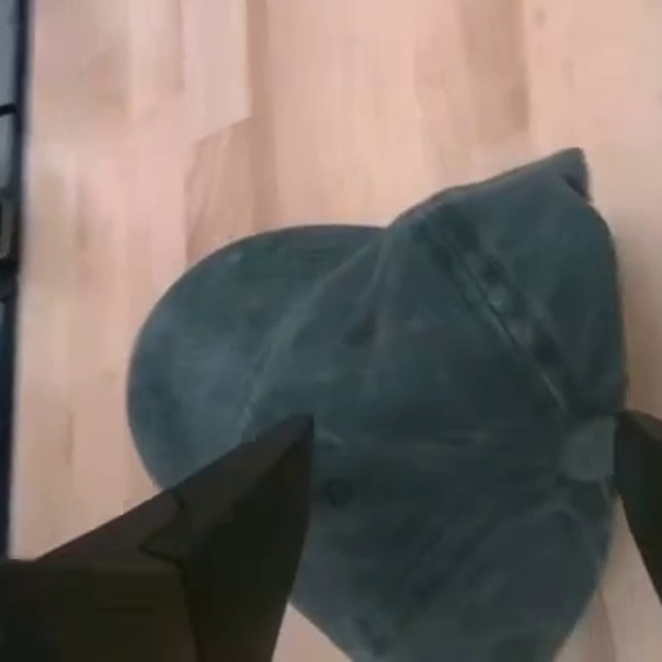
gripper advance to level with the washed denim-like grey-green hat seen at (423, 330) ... 36 mm
